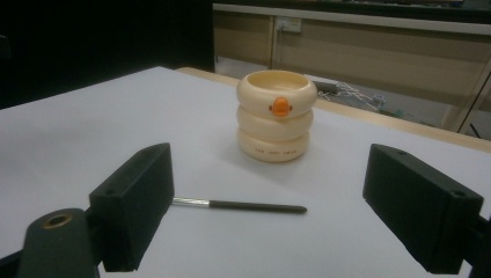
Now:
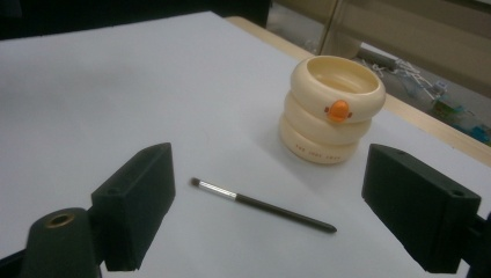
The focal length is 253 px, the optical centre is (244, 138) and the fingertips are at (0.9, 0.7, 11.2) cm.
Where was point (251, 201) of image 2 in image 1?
[224, 204]
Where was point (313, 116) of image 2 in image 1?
[262, 118]
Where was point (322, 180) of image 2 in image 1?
[286, 174]
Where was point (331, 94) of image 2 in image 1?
[271, 95]
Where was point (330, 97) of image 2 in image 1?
[271, 97]
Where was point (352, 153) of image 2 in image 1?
[306, 144]
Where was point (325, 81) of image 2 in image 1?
[265, 87]
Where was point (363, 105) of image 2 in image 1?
[299, 98]
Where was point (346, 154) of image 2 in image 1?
[301, 147]
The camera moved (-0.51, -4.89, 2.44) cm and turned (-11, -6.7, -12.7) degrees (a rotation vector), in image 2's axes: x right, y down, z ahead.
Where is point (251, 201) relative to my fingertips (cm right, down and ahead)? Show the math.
In image 1: (224, 204)
Lens distortion: small
Corrected for the turn = (224, 204) rotated by (11, 6.7, 12.7) degrees = (245, 152)
Parallax in y = 152 - 201 = -49 px
Pixels from centre = 152 - 138 = 14 px
Depth = (focal length * move down - pixels from centre * move ahead) / parallax = (253 * (-4.89) - 14 * 2.44) / (-49) = (-1237.17 - 34.16) / (-49) = -1271.33 / (-49) = 25.9 cm
Right of the camera = (x - centre x) * depth / focal length = (251 - 244) * 25.9 / 253 = 0.7 cm
Down from the camera = (y - centre y) * depth / focal length = (201 - 138) * 25.9 / 253 = 6.4 cm
Offset = (right, down, depth) - fingertips = (0.7, 6.4, 25.9) - (0.9, 0.7, 11.2) = (-0.2, 5.7, 14.7) cm
Between the fingers? no
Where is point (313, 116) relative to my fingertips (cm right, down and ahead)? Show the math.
In image 1: (262, 118)
Lens distortion: small
Corrected for the turn = (262, 118) rotated by (11, 6.7, 12.7) degrees = (303, 75)
Parallax in y = 75 - 116 = -41 px
Pixels from centre = 75 - 138 = -63 px
Depth = (focal length * move down - pixels from centre * move ahead) / parallax = (253 * (-4.89) - (-63) * 2.44) / (-41) = (-1237.17 - (-153.72)) / (-41) = -1083.45 / (-41) = 26.4 cm
Right of the camera = (x - centre x) * depth / focal length = (313 - 244) * 26.4 / 253 = 7.2 cm
Down from the camera = (y - centre y) * depth / focal length = (116 - 138) * 26.4 / 253 = -2.3 cm
Offset = (right, down, depth) - fingertips = (7.2, -2.3, 26.4) - (0.9, 0.7, 11.2) = (6.3, -3.0, 15.2) cm
Between the fingers? no
